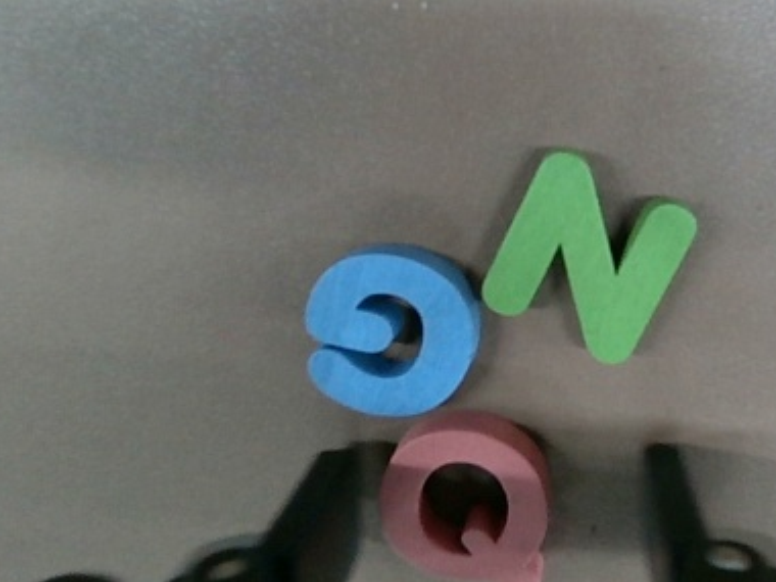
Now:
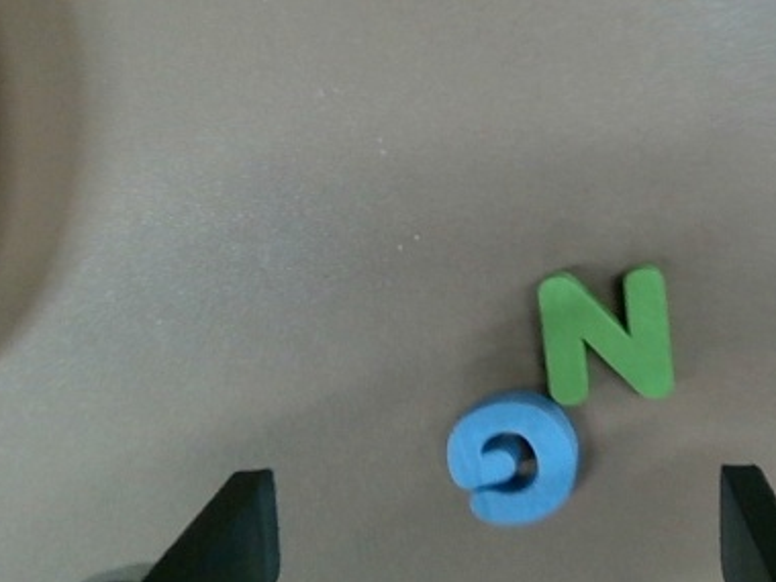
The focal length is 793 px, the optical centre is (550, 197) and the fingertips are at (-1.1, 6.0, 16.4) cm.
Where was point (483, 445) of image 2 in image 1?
[365, 298]
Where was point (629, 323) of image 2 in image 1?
[625, 259]
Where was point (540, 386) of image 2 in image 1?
[471, 270]
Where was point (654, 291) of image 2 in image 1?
[677, 239]
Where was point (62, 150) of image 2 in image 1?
out of view
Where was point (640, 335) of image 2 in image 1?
[628, 280]
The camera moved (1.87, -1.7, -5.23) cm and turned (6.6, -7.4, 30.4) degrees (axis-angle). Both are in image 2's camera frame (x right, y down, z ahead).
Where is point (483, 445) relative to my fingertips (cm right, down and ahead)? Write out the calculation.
Same point in image 1: (365, 298)
Lens distortion: small
With the camera's turn undone = (365, 298) rotated by (-6.6, 7.4, -30.4) degrees = (563, 441)
Parallax in x = 563 - 483 = 80 px
Pixels from centre = 563 - 550 = 13 px
Depth = (focal length × move right - pixels from centre × move ahead) / parallax = (793 × 1.87 - 13 × (-5.23)) / 80 = (1482.91 - (-67.99)) / 80 = 1550.9 / 80 = 19.4 cm
Right of the camera = (x - centre x) × depth / focal length = (483 - 550) × 19.4 / 793 = -1.6 cm
Down from the camera = (y - centre y) × depth / focal length = (445 - 197) × 19.4 / 793 = 6.1 cm
From the fingertips = (right, down, depth) - fingertips = (-1.6, 6.1, 19.4) - (-1.1, 6.0, 16.4) = (-0.5, 0.1, 3.0) cm
Between the fingers? no
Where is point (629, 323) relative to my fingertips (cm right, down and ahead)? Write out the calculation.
Same point in image 1: (625, 259)
Lens distortion: small
With the camera's turn undone = (625, 259) rotated by (-6.6, 7.4, -30.4) degrees = (773, 275)
Parallax in x = 773 - 629 = 144 px
Pixels from centre = 773 - 550 = 223 px
Depth = (focal length × move right - pixels from centre × move ahead) / parallax = (793 × 1.87 - 223 × (-5.23)) / 144 = (1482.91 - (-1166.29)) / 144 = 2649.2 / 144 = 18.4 cm
Right of the camera = (x - centre x) × depth / focal length = (629 - 550) × 18.4 / 793 = 1.8 cm
Down from the camera = (y - centre y) × depth / focal length = (323 - 197) × 18.4 / 793 = 2.9 cm
From the fingertips = (right, down, depth) - fingertips = (1.8, 2.9, 18.4) - (-1.1, 6.0, 16.4) = (2.9, -3.1, 2.0) cm
Between the fingers? no
